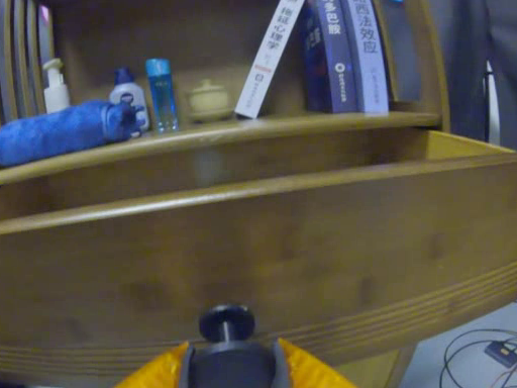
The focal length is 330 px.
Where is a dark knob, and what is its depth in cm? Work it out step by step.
Position in the image: (227, 323)
Edges: (199, 325), (254, 321)
Size in pixels = √((254 - 199)² + (325 - 321)²) = 55 px
True size ≈ 2.7 cm
Depth = focal length · true size / size in pixels = 330 · 2.7 / 55 = 16.2 cm
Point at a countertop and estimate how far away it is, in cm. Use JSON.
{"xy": [206, 139], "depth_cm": 28.6}
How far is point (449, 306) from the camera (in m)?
0.173
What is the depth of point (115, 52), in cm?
53.6
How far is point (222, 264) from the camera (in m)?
0.145
